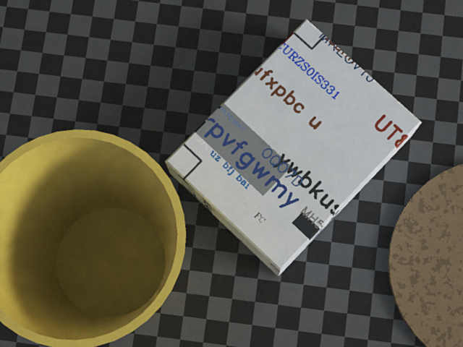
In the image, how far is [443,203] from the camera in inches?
16.98

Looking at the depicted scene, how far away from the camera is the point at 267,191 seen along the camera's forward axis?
0.408m

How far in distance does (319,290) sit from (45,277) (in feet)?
0.391

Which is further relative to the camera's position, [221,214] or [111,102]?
[111,102]

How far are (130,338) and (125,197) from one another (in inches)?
2.50

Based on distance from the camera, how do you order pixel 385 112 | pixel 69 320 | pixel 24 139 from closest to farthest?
pixel 69 320 → pixel 385 112 → pixel 24 139

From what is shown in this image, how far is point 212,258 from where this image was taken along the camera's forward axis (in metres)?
0.432

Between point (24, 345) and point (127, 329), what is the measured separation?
0.358ft

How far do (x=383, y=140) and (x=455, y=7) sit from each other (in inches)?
3.37

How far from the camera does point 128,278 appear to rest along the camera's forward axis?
427mm

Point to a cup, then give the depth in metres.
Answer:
[85, 238], 0.431 metres

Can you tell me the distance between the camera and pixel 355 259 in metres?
0.431

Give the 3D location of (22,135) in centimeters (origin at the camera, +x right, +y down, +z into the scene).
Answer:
(-9.6, -1.7, 44.5)

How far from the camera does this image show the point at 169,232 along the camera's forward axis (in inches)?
15.02

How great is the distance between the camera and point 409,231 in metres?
0.429

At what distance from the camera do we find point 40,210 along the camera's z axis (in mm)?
394

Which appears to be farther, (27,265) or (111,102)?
(111,102)

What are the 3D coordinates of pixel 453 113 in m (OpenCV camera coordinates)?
(0.102, -0.028, 0.443)
